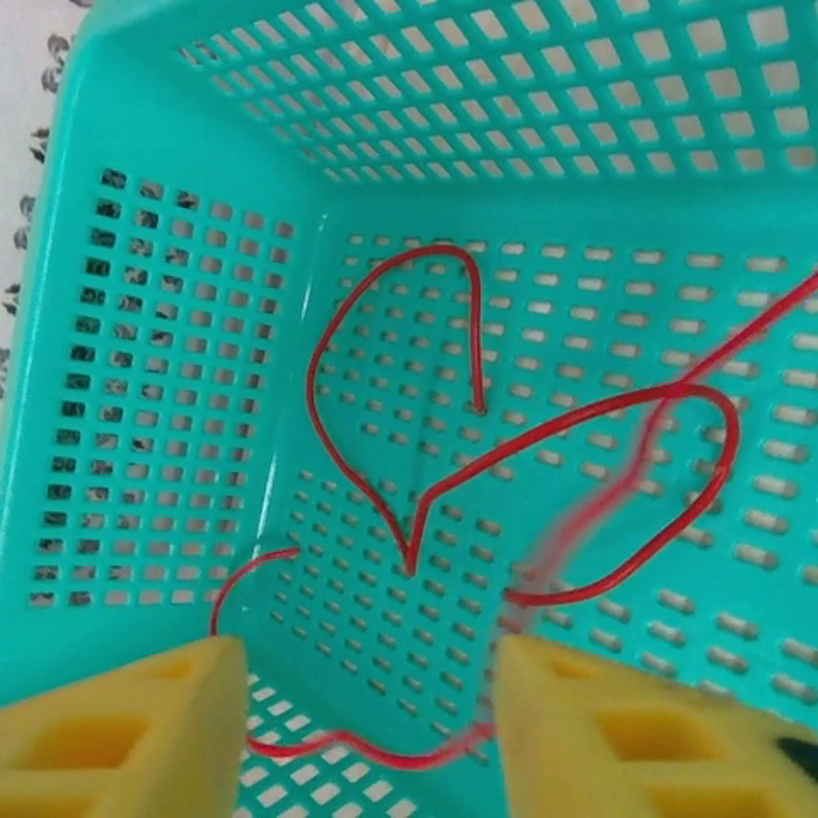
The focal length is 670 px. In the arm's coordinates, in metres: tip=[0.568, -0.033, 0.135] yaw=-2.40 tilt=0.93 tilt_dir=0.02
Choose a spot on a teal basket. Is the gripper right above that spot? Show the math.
Teal basket: at (646, 166)
Where the gripper would land: (683, 583)
Offset right in the image ≈ 0.002 m
Offset up in the image ≈ 0.109 m
Image right, in the arm's axes = (cos(yaw), sin(yaw)) = (cos(-2.40), sin(-2.40)) = (-0.737, -0.675)
Image up, in the arm's axes = (-sin(yaw), cos(yaw)) = (0.675, -0.737)
Move = offset right × image right + offset up × image up = 0.002 × (-0.737, -0.675) + 0.109 × (0.675, -0.737) = (0.072, -0.082) m
New position = tip + move = (0.568, -0.033) + (0.072, -0.082) = (0.640, -0.115) m
Distance to move = √(0.072² + (-0.082)²) = 0.109 m
Lined up (within 0.02 m)? 0.109 ≥ 0.02, so no
